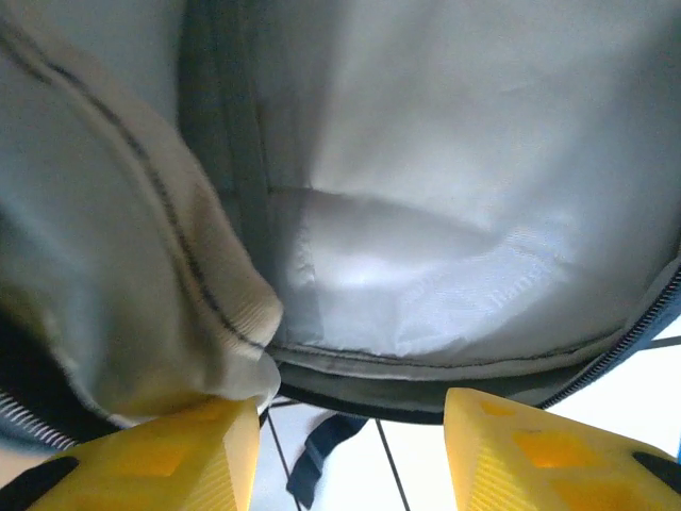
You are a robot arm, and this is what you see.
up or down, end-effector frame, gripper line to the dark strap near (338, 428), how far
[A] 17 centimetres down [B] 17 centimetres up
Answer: [A]
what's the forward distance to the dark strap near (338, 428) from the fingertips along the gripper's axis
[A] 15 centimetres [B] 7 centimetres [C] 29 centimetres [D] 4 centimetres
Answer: [A]
